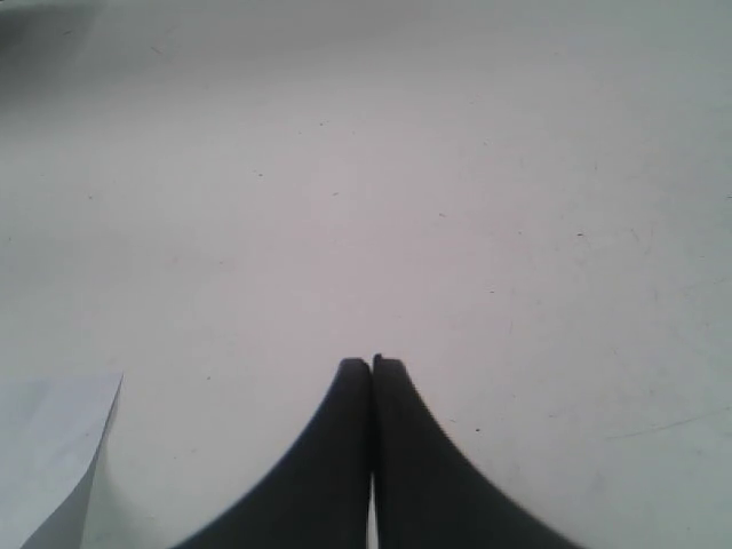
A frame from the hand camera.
Estimate the extra distance from the camera to the point at (485, 189) compared with the point at (140, 391).
A. 22.0 cm B. 10.4 cm
B. 10.4 cm
Quick one: the point at (462, 479) nearer the lens than the point at (711, 302)?
A. No B. Yes
B. Yes
what depth is the point at (710, 144) at
A. 23.8 cm B. 40.2 cm
B. 40.2 cm
Distance from camera: which is greater, the point at (327, 335) or the point at (419, 527)?
A. the point at (419, 527) B. the point at (327, 335)
B. the point at (327, 335)
How far apart are the point at (419, 527) and the point at (327, 335) in real space, point to point?
A. 22.6 cm B. 4.8 cm C. 49.1 cm D. 10.4 cm
A. 22.6 cm
Report the point-to-point distance between the point at (485, 189) and the point at (462, 479).
A. 31.3 cm B. 16.9 cm C. 9.2 cm
A. 31.3 cm
